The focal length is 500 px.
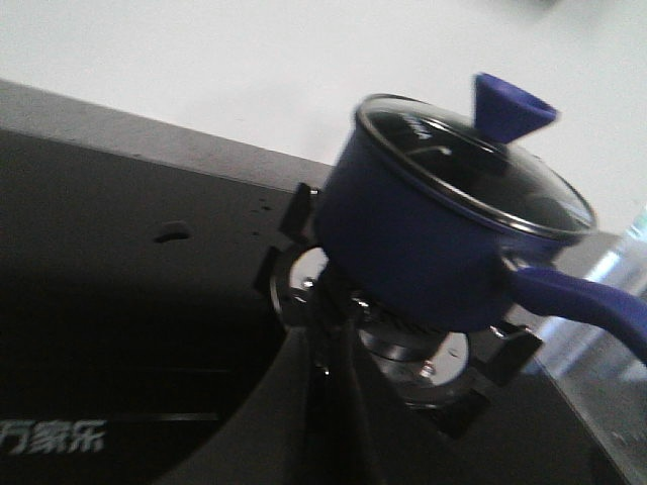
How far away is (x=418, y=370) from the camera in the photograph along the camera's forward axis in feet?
1.101

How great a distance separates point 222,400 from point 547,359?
299 mm

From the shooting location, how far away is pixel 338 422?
0.084 meters

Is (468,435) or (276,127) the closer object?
(468,435)

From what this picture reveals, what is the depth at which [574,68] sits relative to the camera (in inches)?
24.56

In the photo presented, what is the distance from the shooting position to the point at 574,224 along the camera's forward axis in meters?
0.279

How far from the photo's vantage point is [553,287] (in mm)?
229

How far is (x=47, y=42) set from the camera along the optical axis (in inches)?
17.97

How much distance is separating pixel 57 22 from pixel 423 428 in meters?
0.501

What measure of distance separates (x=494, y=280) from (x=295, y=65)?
0.347m

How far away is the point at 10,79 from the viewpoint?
1.530 feet

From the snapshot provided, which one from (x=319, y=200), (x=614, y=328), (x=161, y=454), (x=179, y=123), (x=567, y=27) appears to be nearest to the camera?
(x=614, y=328)

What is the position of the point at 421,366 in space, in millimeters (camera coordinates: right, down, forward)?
(66, 97, 338)

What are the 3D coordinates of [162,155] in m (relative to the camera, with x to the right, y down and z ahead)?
(-0.155, -0.064, 0.478)

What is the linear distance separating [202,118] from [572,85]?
0.462m

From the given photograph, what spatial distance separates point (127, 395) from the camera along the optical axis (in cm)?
26.7

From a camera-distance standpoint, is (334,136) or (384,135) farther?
(334,136)
